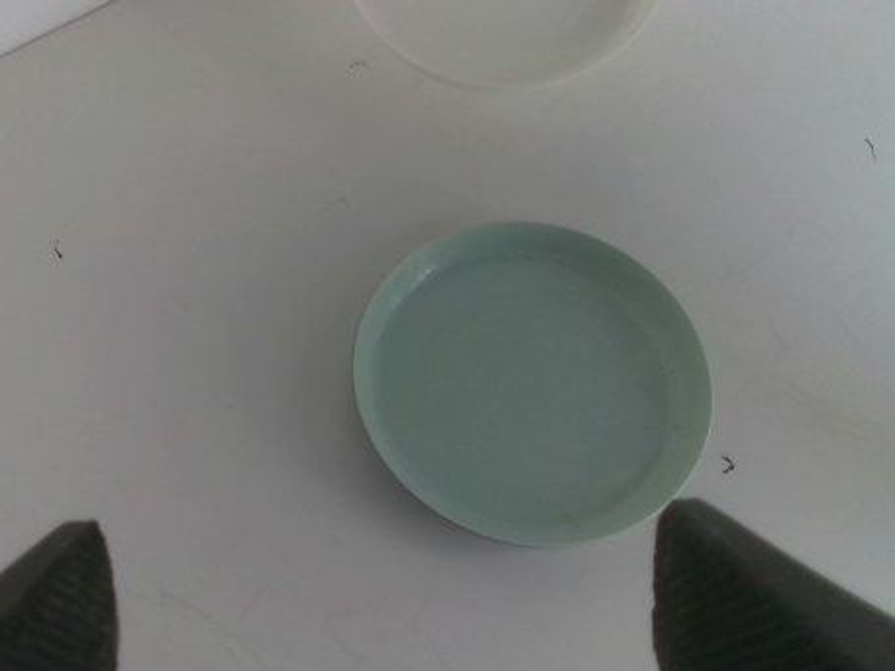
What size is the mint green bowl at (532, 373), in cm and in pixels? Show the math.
True size: about 18.0 cm
Edges: (365, 425), (699, 342)
Size in the image = sqrt((699 - 365)^2 + (425 - 342)^2) = 344 px
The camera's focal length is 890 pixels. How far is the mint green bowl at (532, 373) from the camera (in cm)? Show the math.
Depth = focal length * true size / size in the image = 890 * 18.0 / 344 = 46.6 cm
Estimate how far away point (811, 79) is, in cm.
61.5
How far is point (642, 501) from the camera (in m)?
0.440
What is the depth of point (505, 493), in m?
0.446
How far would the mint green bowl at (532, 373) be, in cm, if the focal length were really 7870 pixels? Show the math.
Depth = focal length * true size / size in the image = 7870 * 18.0 / 344 = 411.8 cm
